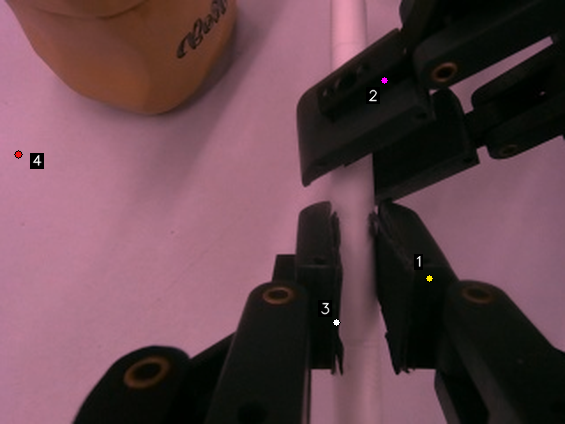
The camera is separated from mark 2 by 8.6 cm.
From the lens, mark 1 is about 7.0 cm away.
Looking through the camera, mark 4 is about 17.0 cm away.
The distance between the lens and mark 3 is 7.5 cm.
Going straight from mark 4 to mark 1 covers 17.5 cm.
